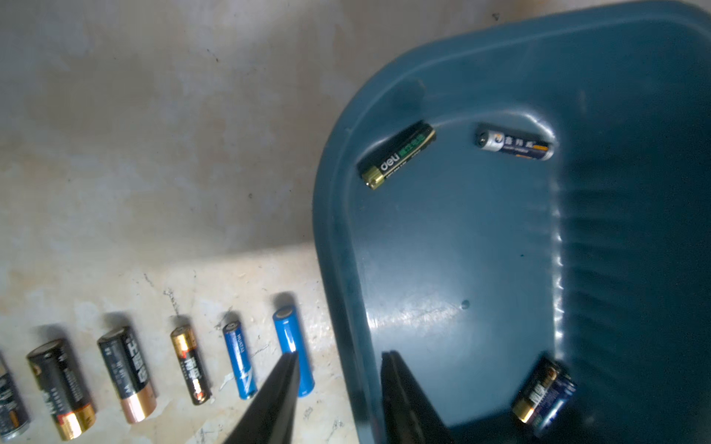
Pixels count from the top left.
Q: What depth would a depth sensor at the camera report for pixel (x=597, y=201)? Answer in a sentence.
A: Pixel (x=597, y=201) is at a depth of 14.0 cm.
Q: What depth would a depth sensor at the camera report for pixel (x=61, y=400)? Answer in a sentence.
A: Pixel (x=61, y=400) is at a depth of 12.9 cm.
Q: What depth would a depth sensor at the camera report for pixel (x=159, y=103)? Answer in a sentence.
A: Pixel (x=159, y=103) is at a depth of 12.4 cm.
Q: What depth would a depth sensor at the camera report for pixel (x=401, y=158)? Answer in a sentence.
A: Pixel (x=401, y=158) is at a depth of 13.0 cm.
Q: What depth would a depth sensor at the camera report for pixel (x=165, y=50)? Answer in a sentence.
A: Pixel (x=165, y=50) is at a depth of 12.1 cm.
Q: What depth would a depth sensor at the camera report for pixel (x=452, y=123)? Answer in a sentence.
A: Pixel (x=452, y=123) is at a depth of 13.8 cm.
